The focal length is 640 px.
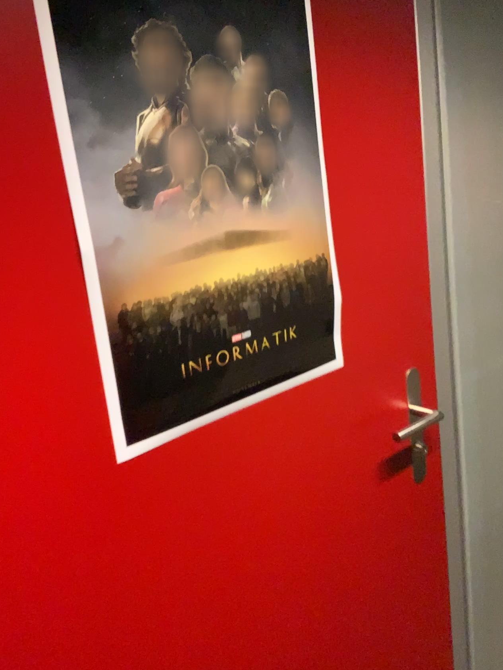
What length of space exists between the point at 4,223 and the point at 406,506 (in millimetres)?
935

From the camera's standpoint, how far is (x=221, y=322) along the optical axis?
2.93ft

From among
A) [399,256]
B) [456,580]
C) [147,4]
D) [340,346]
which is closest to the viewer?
[147,4]

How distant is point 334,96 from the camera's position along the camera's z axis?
3.28ft

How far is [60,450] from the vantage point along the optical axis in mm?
767

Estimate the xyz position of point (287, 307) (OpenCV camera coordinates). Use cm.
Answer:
(5, -4, 96)

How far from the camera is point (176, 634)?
919mm

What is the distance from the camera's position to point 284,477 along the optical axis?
102 cm

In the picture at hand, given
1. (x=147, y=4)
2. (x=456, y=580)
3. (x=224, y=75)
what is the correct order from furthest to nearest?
1. (x=456, y=580)
2. (x=224, y=75)
3. (x=147, y=4)

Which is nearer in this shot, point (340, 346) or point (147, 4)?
point (147, 4)

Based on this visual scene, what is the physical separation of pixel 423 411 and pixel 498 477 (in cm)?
43

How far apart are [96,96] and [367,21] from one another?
0.53 meters

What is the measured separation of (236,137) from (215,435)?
416 millimetres

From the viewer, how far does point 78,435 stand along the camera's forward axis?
78 cm

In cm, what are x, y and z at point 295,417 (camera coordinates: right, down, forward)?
(7, 13, 102)

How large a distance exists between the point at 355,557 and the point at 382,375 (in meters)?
0.33

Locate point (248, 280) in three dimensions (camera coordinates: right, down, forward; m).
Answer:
(0.00, -0.08, 0.91)

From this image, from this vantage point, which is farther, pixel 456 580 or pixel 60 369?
pixel 456 580

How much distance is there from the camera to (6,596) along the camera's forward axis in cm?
75

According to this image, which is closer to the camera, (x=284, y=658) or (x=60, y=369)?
(x=60, y=369)

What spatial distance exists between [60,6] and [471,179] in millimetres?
909

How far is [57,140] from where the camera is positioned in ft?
2.34

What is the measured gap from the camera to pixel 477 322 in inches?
54.7
